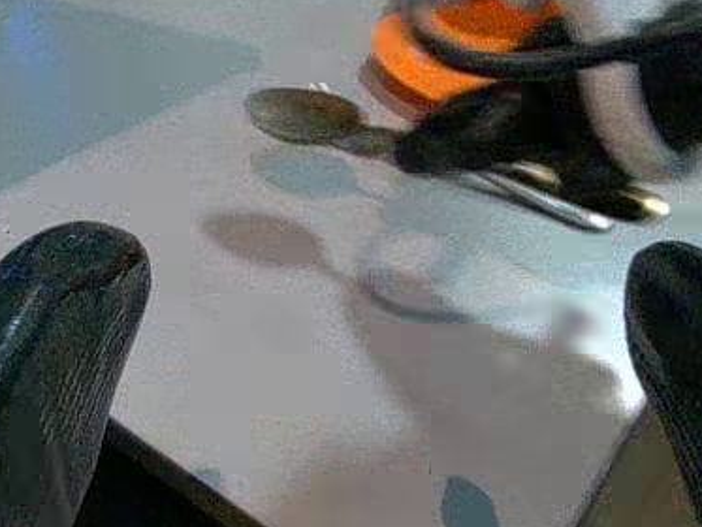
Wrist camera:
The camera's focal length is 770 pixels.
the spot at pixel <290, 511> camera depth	23.4 cm
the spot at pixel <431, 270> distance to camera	32.1 cm
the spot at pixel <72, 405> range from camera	7.8 cm
